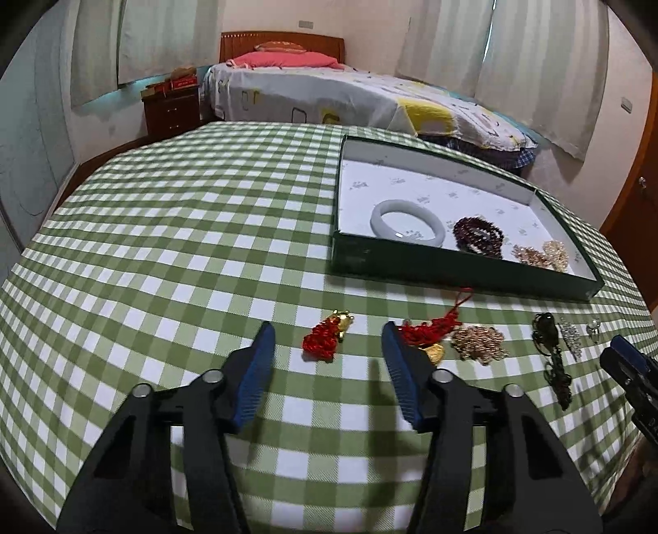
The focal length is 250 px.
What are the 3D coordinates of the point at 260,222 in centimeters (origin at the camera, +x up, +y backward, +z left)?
(3.7, -20.9, 5.9)

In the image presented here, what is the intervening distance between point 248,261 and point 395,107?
0.511m

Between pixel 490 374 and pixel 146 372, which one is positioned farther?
pixel 490 374

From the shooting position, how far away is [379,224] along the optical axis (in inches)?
8.18

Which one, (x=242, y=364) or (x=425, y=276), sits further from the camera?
(x=425, y=276)

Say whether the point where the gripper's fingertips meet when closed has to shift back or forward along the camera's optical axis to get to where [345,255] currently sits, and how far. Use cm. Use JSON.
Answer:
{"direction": "forward", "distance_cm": 3.4}

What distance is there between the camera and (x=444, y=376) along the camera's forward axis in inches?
2.89

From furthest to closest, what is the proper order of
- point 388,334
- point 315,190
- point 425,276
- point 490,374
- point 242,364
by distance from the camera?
point 315,190
point 425,276
point 490,374
point 388,334
point 242,364

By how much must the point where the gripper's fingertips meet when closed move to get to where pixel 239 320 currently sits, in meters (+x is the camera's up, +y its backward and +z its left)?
(0.001, -0.013, 0.053)

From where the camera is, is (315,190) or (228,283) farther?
(315,190)

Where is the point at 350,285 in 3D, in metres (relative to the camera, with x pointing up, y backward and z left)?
(-0.014, -0.172, -0.014)

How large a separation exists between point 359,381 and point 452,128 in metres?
0.727

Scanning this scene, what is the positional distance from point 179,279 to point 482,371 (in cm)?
21.4

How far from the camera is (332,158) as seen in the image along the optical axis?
1.039 feet

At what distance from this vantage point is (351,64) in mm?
2108

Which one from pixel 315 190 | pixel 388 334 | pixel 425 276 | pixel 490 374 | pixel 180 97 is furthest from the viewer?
pixel 180 97

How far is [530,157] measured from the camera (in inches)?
41.84

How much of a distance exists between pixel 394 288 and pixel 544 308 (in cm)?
16.2

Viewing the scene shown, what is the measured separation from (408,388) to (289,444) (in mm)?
67

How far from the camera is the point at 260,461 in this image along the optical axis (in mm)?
90

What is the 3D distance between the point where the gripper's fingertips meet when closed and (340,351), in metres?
0.017

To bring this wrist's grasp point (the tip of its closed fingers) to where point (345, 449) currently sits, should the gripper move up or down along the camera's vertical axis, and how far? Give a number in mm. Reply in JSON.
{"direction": "down", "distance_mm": 54}

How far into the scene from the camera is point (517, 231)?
257mm

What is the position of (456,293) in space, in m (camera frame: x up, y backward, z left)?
(-0.021, -0.176, -0.097)

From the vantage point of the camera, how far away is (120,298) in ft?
0.447

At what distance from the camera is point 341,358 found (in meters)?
0.134

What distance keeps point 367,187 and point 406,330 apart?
0.579 feet
